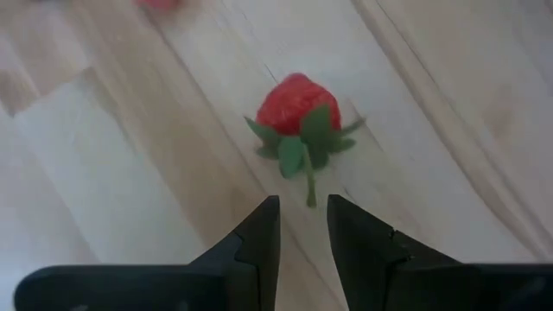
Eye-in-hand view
Straight-line range from the fingertips to the strawberry @ 296,109: 4 centimeters.
